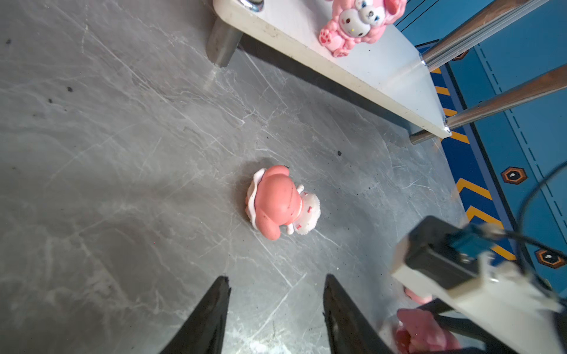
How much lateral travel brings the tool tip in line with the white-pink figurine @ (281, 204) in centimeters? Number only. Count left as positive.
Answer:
-0.5
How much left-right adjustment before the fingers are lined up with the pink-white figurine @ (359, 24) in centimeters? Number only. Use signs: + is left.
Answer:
-7.4
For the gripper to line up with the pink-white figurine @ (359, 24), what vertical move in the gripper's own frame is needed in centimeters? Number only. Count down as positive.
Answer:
-11.8
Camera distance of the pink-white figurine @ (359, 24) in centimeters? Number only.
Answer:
16.9
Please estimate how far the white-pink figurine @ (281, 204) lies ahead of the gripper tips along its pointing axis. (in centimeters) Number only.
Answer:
6.7
